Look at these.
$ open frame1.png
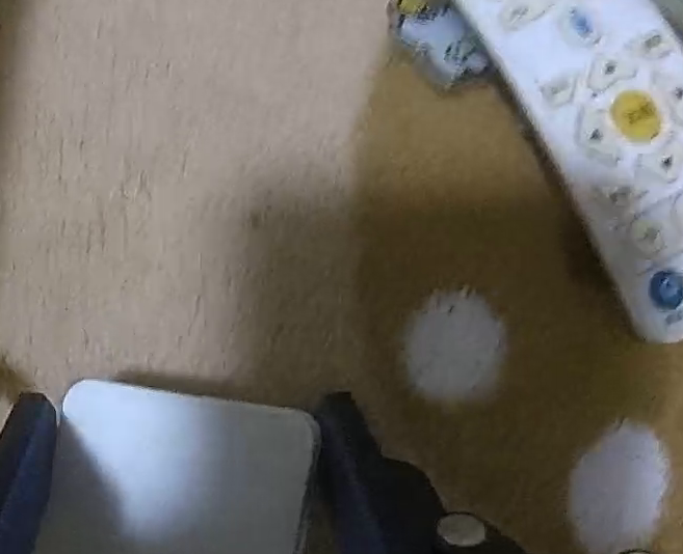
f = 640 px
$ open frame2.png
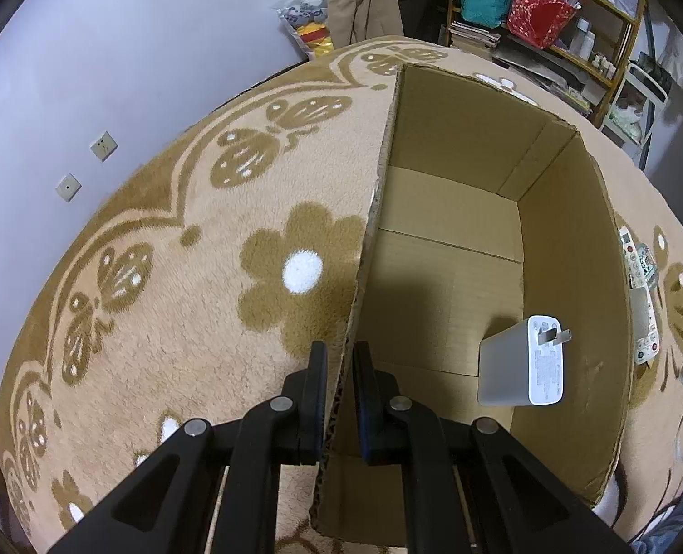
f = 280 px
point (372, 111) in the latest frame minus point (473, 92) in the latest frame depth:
0.15 metres
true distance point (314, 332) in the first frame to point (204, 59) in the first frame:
0.07 metres
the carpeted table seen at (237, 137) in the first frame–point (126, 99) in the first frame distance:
0.03 metres
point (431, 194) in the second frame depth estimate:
0.23 metres
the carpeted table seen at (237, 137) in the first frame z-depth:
0.14 metres
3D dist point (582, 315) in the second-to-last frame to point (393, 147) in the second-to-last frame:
0.05 metres
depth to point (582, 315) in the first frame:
0.13 metres
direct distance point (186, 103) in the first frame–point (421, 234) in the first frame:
0.06 metres
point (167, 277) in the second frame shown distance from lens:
0.22 metres
